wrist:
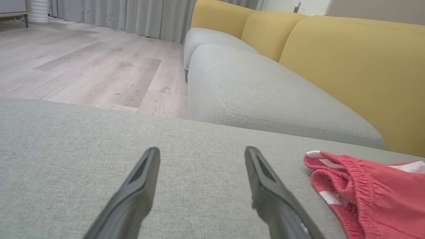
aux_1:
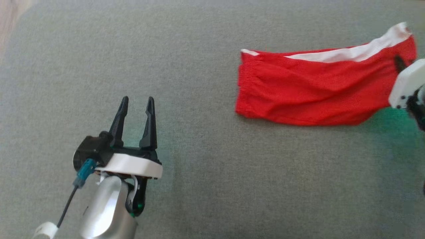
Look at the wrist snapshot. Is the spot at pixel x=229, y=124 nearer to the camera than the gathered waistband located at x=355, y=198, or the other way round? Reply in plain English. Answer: the gathered waistband located at x=355, y=198
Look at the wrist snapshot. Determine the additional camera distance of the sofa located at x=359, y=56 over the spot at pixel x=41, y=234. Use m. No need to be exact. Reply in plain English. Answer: 0.76 m farther.
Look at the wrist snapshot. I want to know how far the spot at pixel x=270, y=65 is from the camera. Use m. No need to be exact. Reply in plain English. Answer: It's about 1.12 m away.
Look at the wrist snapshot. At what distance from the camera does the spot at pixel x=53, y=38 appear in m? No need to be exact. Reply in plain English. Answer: That's 2.00 m.
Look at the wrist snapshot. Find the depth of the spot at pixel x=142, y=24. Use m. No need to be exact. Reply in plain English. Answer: Depth: 3.24 m.
